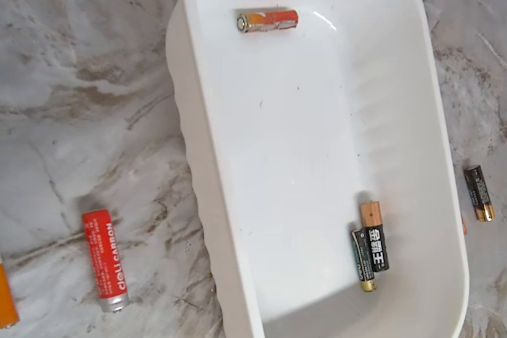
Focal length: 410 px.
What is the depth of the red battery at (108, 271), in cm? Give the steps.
Actual size ≈ 4.7 cm
Opposite edges: (95, 212), (117, 310)
Size in pixels = sqrt((117 - 95)^2 + (310 - 212)^2) = 100 px
Distance from the camera = focal length * actual size / size in pixels = 410 * 4.7 / 100 = 19.3 cm
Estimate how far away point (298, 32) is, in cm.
28.9
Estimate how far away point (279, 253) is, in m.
0.27
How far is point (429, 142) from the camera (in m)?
0.27
